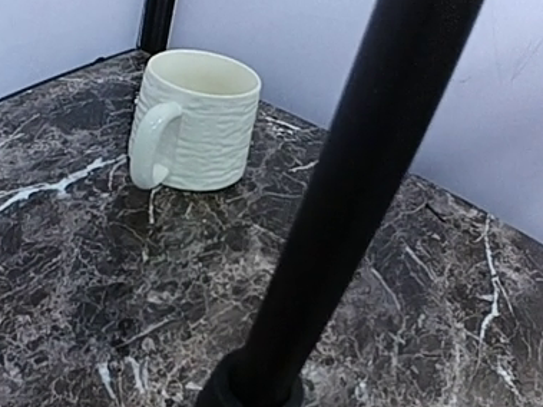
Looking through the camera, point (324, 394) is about 269 mm away.
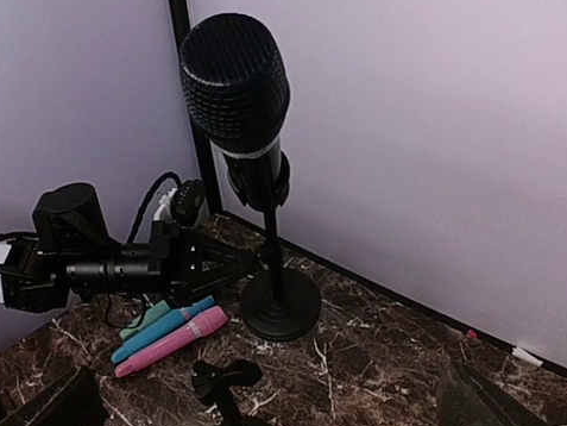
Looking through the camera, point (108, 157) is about 843 mm away.
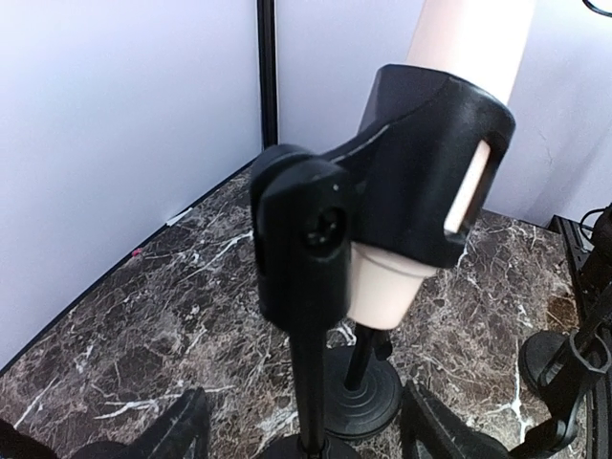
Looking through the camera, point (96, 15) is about 329 mm away.
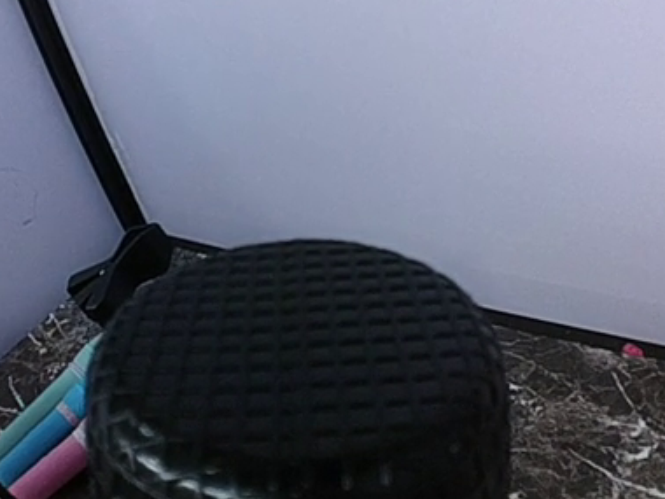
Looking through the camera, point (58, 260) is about 839 mm away.
